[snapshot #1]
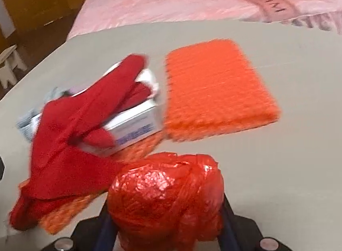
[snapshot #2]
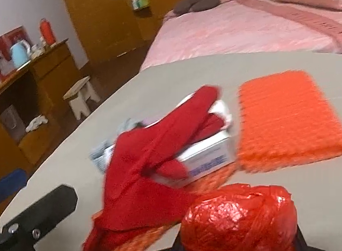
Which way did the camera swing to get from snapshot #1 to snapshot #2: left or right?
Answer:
left
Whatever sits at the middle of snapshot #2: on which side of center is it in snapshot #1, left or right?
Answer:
left
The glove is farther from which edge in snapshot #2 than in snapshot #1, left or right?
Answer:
left
